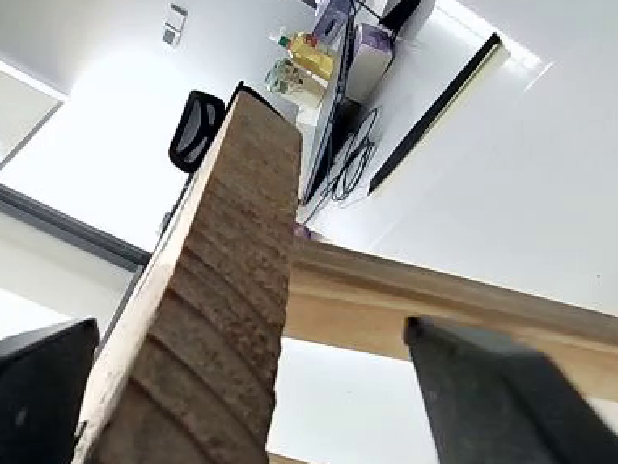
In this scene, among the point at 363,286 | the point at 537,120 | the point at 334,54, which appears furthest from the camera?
the point at 334,54

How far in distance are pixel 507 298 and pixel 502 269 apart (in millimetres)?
190

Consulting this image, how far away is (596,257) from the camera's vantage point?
0.990ft

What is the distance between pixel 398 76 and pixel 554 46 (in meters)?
0.372

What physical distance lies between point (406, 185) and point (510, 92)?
144 millimetres

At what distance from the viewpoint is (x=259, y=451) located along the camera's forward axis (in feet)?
0.280

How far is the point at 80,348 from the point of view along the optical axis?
88mm

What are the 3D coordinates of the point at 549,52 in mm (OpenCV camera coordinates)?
(200, -147, 462)

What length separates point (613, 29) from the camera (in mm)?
398

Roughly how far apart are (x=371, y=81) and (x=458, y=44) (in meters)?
0.272

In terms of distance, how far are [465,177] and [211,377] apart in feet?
1.410

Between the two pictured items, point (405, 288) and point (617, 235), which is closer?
point (405, 288)

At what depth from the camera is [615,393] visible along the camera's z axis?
8.68 inches

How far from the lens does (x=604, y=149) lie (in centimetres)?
34.3

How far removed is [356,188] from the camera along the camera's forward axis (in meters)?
0.748

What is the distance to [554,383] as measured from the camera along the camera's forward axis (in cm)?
7.2

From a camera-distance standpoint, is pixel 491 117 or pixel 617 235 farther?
pixel 491 117

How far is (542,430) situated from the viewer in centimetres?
6.4

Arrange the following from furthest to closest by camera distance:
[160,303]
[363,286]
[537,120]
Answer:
[537,120] > [363,286] > [160,303]

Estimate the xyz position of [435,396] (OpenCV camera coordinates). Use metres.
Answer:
(0.024, 0.032, 0.094)

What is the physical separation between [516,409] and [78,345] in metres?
0.076

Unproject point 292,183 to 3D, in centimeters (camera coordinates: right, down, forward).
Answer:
(-0.6, -1.6, 16.7)
